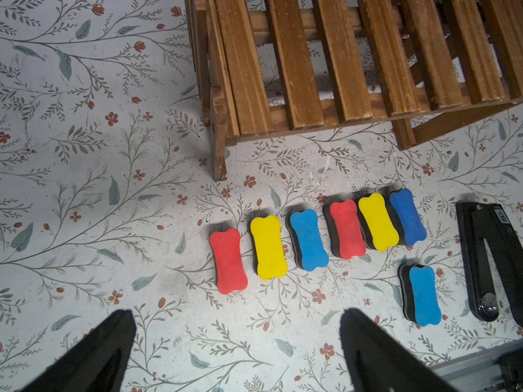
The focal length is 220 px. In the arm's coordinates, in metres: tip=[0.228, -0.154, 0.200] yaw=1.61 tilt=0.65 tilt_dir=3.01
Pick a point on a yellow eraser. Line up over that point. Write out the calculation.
Yellow eraser: at (265, 227)
Going straight down, the gripper lands at: (216, 267)
Gap right in the picture ≈ 0.061 m
Gap up in the picture ≈ 0.043 m
Picture right, in the arm's axes = (cos(yaw), sin(yaw)) = (cos(1.61), sin(1.61)) = (-0.039, 0.999)
Picture up, in the arm's axes = (-sin(yaw), cos(yaw)) = (-0.999, -0.039)
Move = gap right × picture right + gap up × picture up = 0.061 × (-0.039, 0.999) + 0.043 × (-0.999, -0.039) = (-0.045, 0.059) m
Target = tip + move = (0.228, -0.154) + (-0.045, 0.059) = (0.183, -0.095) m
Length of the move = √((-0.045)² + 0.059²) = 0.074 m
Lined up already (within 0.02 m)? 0.074 ≥ 0.02, so no
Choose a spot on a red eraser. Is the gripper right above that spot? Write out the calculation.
Red eraser: at (224, 240)
Going straight down, the gripper lands at: (216, 267)
Gap right in the picture ≈ 0.009 m
Gap up in the picture ≈ 0.029 m
Picture right, in the arm's axes = (cos(yaw), sin(yaw)) = (cos(1.61), sin(1.61)) = (-0.039, 0.999)
Picture up, in the arm's axes = (-sin(yaw), cos(yaw)) = (-0.999, -0.039)
Move = gap right × picture right + gap up × picture up = 0.009 × (-0.039, 0.999) + 0.029 × (-0.999, -0.039) = (-0.029, 0.008) m
Target = tip + move = (0.228, -0.154) + (-0.029, 0.008) = (0.199, -0.146) m
Length of the move = √((-0.029)² + 0.008²) = 0.030 m
Lined up (within 0.02 m)? 0.030 ≥ 0.02, so no
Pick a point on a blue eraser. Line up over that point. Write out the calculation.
Blue eraser: at (400, 199)
Going straight down, the gripper lands at: (216, 267)
Gap right in the picture ≈ 0.248 m
Gap up in the picture ≈ 0.077 m
Picture right, in the arm's axes = (cos(yaw), sin(yaw)) = (cos(1.61), sin(1.61)) = (-0.039, 0.999)
Picture up, in the arm's axes = (-sin(yaw), cos(yaw)) = (-0.999, -0.039)
Move = gap right × picture right + gap up × picture up = 0.248 × (-0.039, 0.999) + 0.077 × (-0.999, -0.039) = (-0.087, 0.245) m
Target = tip + move = (0.228, -0.154) + (-0.087, 0.245) = (0.141, 0.091) m
Length of the move = √((-0.087)² + 0.245²) = 0.260 m
Lined up already (within 0.02 m)? 0.260 ≥ 0.02, so no
